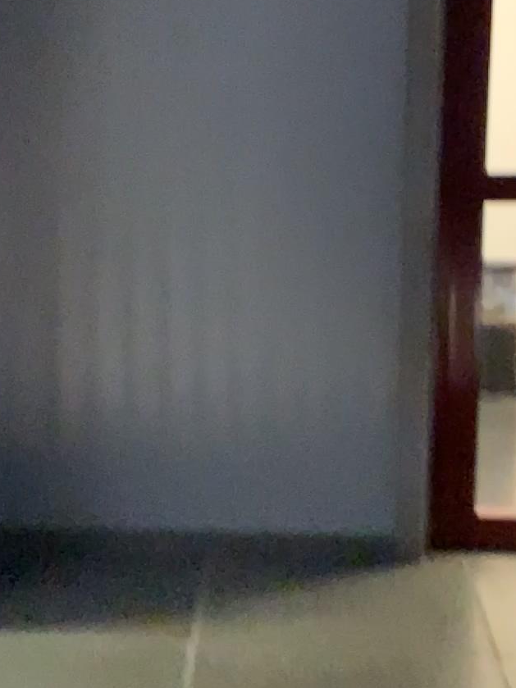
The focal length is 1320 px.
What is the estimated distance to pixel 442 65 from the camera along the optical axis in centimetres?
368

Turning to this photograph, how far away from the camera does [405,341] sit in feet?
12.4

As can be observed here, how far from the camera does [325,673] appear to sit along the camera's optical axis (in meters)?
3.06

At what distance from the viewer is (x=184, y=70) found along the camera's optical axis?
3638 mm

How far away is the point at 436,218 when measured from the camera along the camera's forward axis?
12.3 feet

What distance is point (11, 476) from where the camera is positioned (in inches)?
153

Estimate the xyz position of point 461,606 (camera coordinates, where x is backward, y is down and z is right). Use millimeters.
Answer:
(-3468, 675, 521)

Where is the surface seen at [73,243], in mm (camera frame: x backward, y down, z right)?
(-3746, -289, -529)

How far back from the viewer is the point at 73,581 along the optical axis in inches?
141

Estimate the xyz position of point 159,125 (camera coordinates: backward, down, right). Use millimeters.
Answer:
(-3669, -610, -276)

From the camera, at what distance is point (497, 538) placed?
3926 mm

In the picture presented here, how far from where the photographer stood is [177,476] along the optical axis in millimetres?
3863
